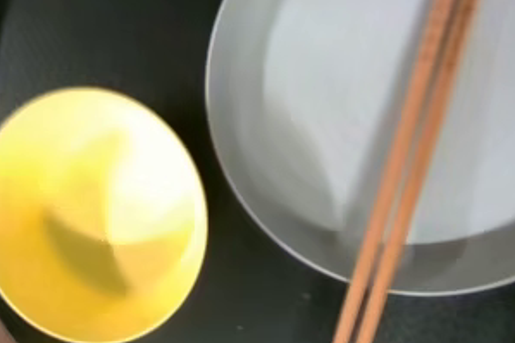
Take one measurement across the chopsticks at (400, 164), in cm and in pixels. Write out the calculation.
Actual size ≈ 1.7 cm
Edge pixels: (386, 160), (425, 172)
Size in the image = √((425 − 386)² + (172 − 160)²) = 41 px
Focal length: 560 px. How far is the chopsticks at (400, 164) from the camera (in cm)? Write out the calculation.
Depth = focal length × actual size ÷ size in the image = 560 × 1.7 ÷ 41 = 23.2 cm
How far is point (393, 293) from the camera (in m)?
0.27
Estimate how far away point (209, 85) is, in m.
0.27
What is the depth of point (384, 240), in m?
0.25
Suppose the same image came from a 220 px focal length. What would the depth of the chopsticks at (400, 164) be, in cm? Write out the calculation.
Depth = focal length × actual size ÷ size in the image = 220 × 1.7 ÷ 41 = 9.1 cm
